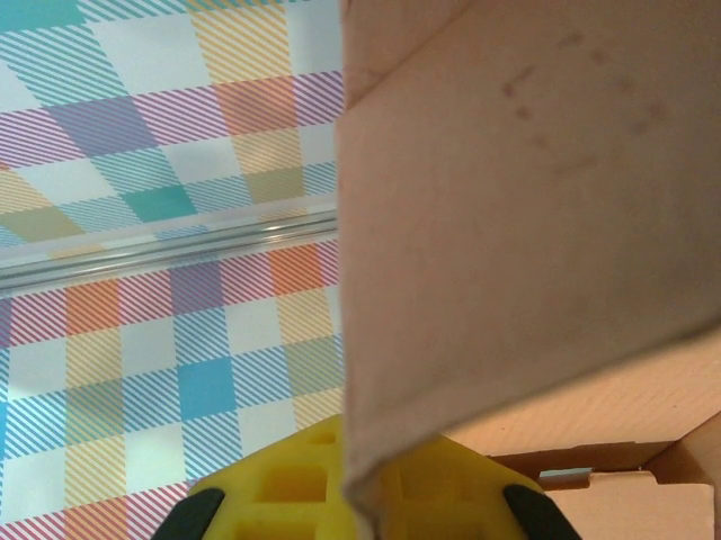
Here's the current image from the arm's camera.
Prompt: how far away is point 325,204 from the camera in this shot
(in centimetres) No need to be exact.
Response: 77 centimetres

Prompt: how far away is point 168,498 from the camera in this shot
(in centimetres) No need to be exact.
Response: 65 centimetres

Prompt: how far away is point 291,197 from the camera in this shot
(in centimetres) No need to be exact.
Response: 73 centimetres

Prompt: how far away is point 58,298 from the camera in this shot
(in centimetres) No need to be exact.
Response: 75 centimetres

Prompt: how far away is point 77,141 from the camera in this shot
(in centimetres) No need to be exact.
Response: 51 centimetres

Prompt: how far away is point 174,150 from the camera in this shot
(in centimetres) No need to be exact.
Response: 56 centimetres

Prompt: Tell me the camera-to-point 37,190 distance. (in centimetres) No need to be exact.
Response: 58 centimetres

